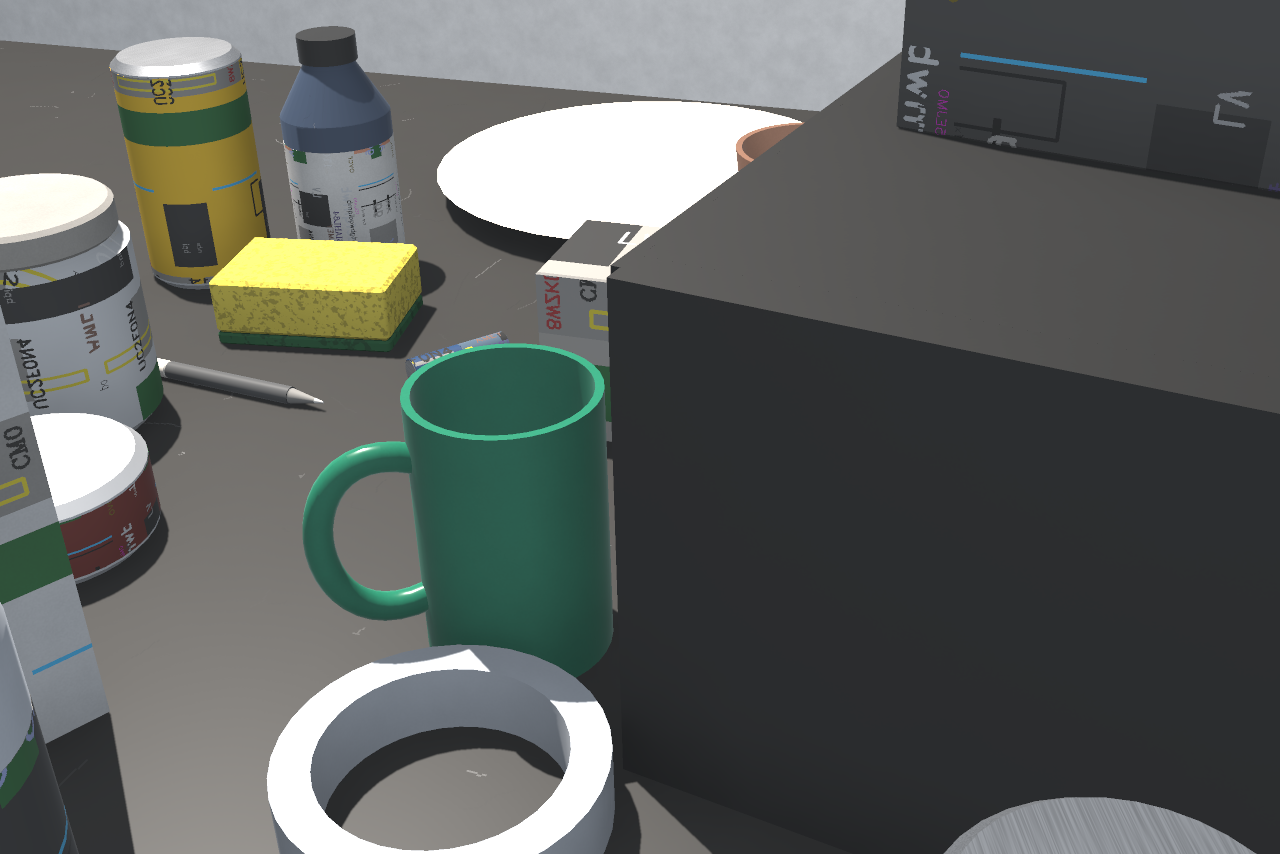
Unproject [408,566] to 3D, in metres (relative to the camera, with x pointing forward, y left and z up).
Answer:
(0.537, 0.088, -0.053)

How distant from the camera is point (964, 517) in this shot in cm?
33.8

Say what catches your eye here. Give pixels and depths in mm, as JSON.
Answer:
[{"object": "mug", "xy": [491, 505], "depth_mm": 435}, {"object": "can", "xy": [190, 154], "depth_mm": 725}]

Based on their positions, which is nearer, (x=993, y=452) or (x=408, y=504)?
(x=993, y=452)

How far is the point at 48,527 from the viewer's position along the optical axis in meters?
0.427

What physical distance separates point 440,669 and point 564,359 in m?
0.110

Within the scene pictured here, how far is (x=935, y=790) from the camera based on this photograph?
1.252ft

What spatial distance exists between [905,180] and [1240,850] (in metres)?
0.218

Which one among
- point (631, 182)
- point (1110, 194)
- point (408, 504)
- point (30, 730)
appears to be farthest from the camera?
point (631, 182)

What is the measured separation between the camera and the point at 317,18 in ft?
13.145

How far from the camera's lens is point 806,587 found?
37.1 cm

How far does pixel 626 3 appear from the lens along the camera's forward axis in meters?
3.625

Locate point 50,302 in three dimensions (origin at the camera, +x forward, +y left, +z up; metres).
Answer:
(0.574, 0.241, 0.051)

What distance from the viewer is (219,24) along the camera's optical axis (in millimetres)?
4147

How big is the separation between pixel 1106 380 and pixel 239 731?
0.299m

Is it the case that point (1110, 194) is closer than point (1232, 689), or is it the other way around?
point (1232, 689)

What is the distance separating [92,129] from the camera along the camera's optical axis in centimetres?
101.6

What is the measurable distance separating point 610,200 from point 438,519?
0.449 metres
